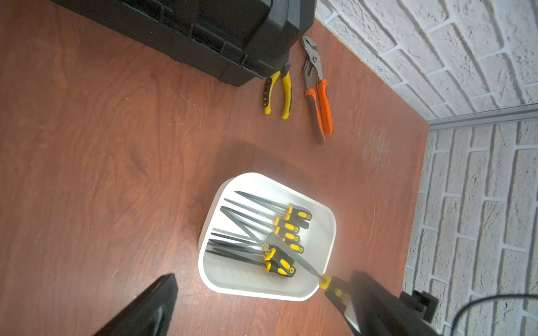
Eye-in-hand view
Ignoring sideways offset, the black toolbox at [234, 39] is ahead of the fingertips along the gripper's axis by 7 inches.
The straight-line distance between the gripper tips and the handle at [322, 86] is 16 inches.
Aligning the fingers with the black toolbox, as seen in the wrist camera, takes a vertical move of 5 inches up.
Compared with the fingertips, the storage box at [230, 277] sits off to the side by 2 inches left.
In this image, the black toolbox sits on the gripper's left.
